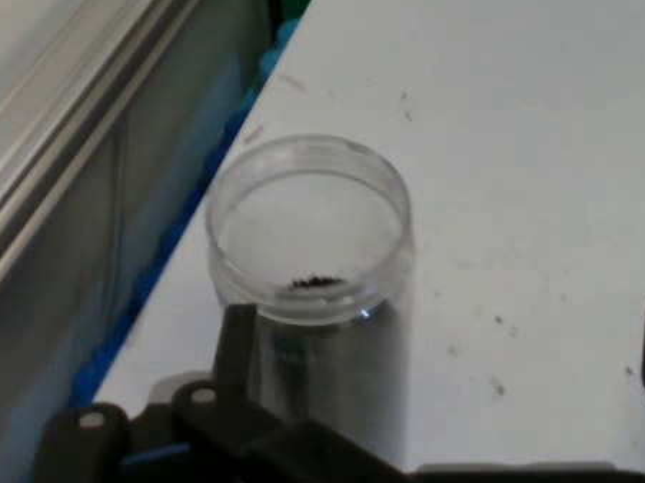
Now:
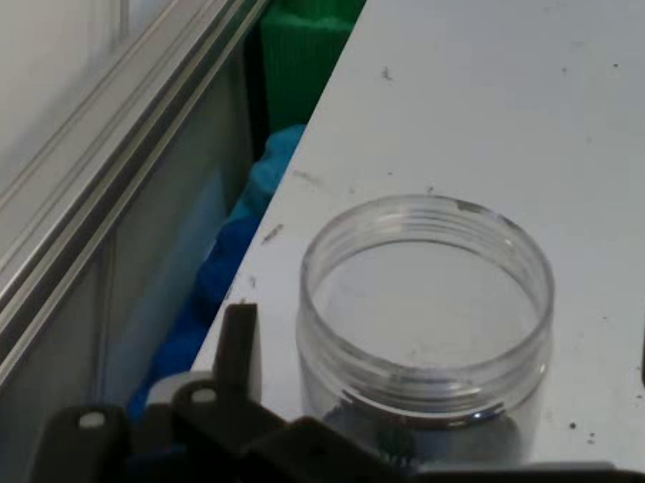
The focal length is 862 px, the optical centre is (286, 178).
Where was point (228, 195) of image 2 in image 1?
[244, 78]
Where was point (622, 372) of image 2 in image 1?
[552, 272]
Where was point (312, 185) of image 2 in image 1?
[295, 88]
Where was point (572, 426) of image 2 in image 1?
[498, 318]
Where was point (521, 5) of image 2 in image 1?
out of view
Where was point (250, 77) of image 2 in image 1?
out of view
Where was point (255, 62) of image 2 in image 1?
out of view
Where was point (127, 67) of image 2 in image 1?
out of view
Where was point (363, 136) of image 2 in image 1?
[348, 39]
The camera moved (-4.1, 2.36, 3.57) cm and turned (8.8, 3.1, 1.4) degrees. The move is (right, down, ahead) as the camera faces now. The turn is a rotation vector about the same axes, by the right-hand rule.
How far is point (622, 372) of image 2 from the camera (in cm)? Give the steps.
Match in image 1: (552, 272)
Lens distortion: small
Without the rotation = (552, 272) rotated by (-8.8, -3.1, -1.4) degrees = (512, 401)
Parallax in x = 512 - 622 = -110 px
Pixels from centre = 512 - 286 = 226 px
Depth = (focal length × move right - pixels from centre × move ahead) / parallax = (862 × (-4.1) - 226 × 3.57) / (-110) = (-3534.2 - 806.82) / (-110) = -4341.02 / (-110) = 39.5 cm
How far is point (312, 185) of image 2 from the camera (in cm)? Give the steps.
Match in image 1: (295, 88)
Lens distortion: small
Without the rotation = (295, 88) rotated by (-8.8, -3.1, -1.4) degrees = (248, 221)
Parallax in x = 248 - 312 = -64 px
Pixels from centre = 248 - 286 = -38 px
Depth = (focal length × move right - pixels from centre × move ahead) / parallax = (862 × (-4.1) - (-38) × 3.57) / (-64) = (-3534.2 - (-135.66)) / (-64) = -3398.54 / (-64) = 53.1 cm
